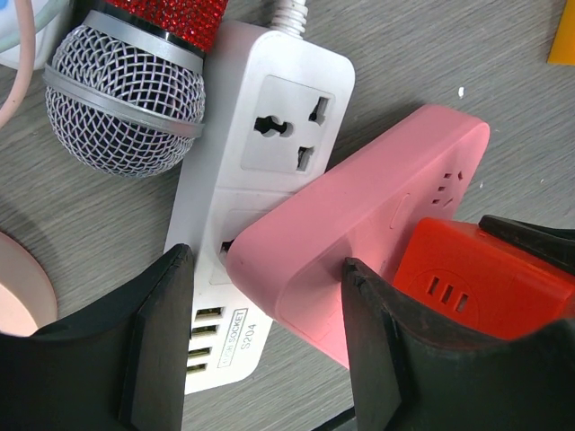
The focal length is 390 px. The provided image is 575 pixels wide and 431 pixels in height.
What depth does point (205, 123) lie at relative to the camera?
13.0cm

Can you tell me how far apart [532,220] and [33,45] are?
0.290 m

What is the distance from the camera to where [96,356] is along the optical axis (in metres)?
0.058

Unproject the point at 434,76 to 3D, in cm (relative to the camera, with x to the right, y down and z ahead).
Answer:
(7.3, -6.9, 19.4)

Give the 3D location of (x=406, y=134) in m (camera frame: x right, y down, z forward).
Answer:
(0.052, -0.036, 0.171)

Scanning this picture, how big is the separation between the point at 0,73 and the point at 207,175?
85 mm

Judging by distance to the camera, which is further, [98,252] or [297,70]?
[98,252]

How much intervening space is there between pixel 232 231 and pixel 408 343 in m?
0.082

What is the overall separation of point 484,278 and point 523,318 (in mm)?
17

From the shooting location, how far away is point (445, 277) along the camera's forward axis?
0.152 metres

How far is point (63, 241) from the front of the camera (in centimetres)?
16.9

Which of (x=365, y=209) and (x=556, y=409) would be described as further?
(x=365, y=209)

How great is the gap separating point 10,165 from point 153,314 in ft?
0.360

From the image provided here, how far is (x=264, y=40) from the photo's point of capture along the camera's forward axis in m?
0.114

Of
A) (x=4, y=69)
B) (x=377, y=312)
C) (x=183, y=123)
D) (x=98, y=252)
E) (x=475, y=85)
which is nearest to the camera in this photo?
(x=377, y=312)

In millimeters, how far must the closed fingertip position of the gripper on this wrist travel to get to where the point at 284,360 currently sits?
120

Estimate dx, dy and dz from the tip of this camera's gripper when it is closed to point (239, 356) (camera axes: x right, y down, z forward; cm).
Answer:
(-1.6, 4.5, 2.7)

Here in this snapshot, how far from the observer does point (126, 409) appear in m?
0.069

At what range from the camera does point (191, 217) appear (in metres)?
0.143

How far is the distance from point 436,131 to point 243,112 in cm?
9.2

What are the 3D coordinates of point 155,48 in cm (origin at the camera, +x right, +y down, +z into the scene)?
(-3.6, -4.6, 10.6)

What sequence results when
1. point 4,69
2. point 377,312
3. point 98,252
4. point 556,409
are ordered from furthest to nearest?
point 98,252, point 4,69, point 377,312, point 556,409

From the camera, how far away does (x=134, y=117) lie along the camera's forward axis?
106 millimetres

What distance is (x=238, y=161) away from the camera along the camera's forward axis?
12.8 cm

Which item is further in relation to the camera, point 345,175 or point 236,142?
point 345,175

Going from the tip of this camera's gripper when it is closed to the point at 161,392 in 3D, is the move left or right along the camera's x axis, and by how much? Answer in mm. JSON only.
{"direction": "left", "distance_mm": 24}

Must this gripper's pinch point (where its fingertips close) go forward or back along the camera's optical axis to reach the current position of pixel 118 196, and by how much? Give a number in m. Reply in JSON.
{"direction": "forward", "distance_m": 0.019}
